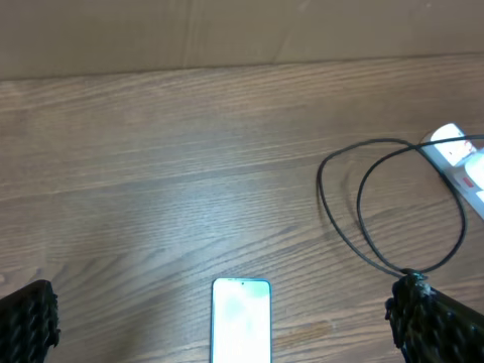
Measured from the camera, the phone is 416 mm away.
